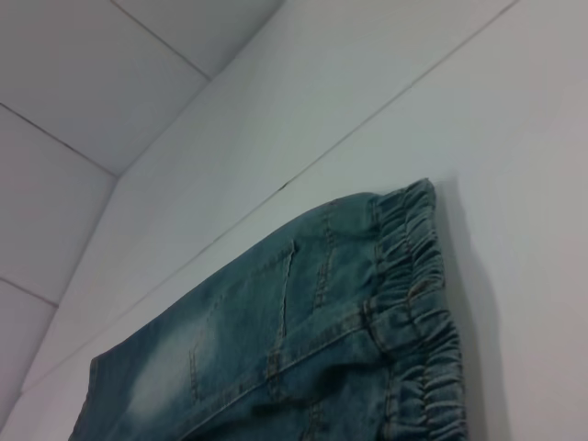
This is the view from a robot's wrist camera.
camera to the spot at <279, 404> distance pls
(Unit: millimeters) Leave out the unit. 312
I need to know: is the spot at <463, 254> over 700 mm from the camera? no
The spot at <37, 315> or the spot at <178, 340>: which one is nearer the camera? spot at <178, 340>
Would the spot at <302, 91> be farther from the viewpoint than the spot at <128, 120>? no
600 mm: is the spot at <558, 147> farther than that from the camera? no
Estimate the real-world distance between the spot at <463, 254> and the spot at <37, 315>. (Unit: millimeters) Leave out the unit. 961
